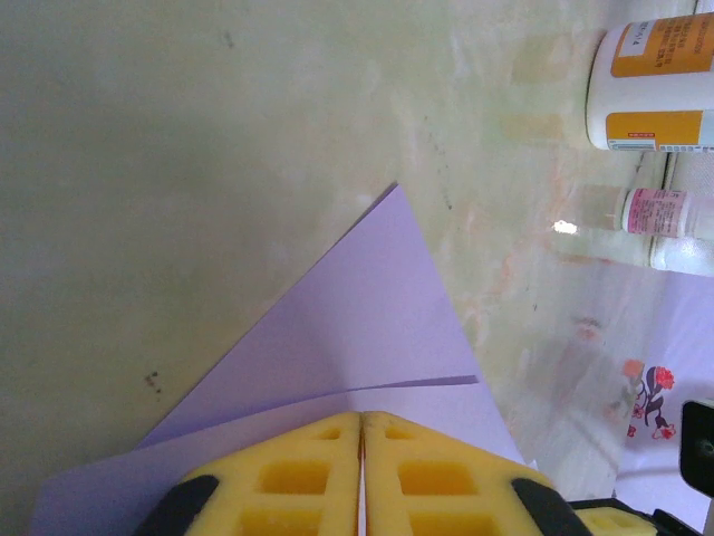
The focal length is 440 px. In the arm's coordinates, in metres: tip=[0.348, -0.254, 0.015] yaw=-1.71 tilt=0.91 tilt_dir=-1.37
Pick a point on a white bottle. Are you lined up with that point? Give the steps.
White bottle: pixel (658, 78)
Spot straight below the gripper: (352, 400)
Gap right in the picture: about 0.137 m
Gap up in the picture: about 0.081 m
Picture right, in the arm's axes = (cos(yaw), sin(yaw)) = (cos(-1.71), sin(-1.71)) = (-0.139, -0.990)
Picture up, in the arm's axes = (-sin(yaw), cos(yaw)) = (0.990, -0.139)
Move = gap right * picture right + gap up * picture up = 0.137 * (-0.139, -0.990) + 0.081 * (0.990, -0.139) = (0.061, -0.147) m
Goal = tip + move = (0.348, -0.254) + (0.061, -0.147) = (0.409, -0.401) m
Distance to move = sqrt(0.061^2 + (-0.147)^2) = 0.159 m
Lined up (within 0.02 m)? 0.159 >= 0.02, so no
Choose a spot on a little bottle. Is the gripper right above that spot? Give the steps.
Little bottle: pixel (658, 212)
Spot straight below the gripper: (352, 400)
Gap right in the picture: about 0.253 m
Gap up in the picture: about 0.021 m
Picture right, in the arm's axes = (cos(yaw), sin(yaw)) = (cos(-1.71), sin(-1.71)) = (-0.139, -0.990)
Picture up, in the arm's axes = (-sin(yaw), cos(yaw)) = (0.990, -0.139)
Move = gap right * picture right + gap up * picture up = 0.253 * (-0.139, -0.990) + 0.021 * (0.990, -0.139) = (-0.014, -0.253) m
Goal = tip + move = (0.348, -0.254) + (-0.014, -0.253) = (0.334, -0.507) m
Distance to move = sqrt((-0.014)^2 + (-0.253)^2) = 0.253 m
Lined up (within 0.02 m)? 0.253 >= 0.02, so no
